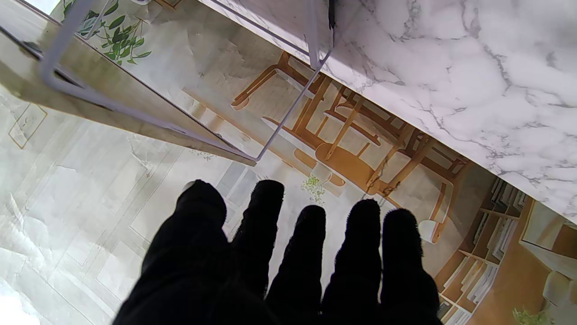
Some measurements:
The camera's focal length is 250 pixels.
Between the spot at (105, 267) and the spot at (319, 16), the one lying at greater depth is the spot at (105, 267).
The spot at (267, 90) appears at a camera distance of 628 mm.
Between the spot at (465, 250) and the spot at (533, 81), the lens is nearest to the spot at (533, 81).
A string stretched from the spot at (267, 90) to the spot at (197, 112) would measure 191 mm.
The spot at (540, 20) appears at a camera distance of 139 mm.
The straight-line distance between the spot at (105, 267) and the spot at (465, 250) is 876 mm.
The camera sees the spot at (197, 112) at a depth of 640 mm.
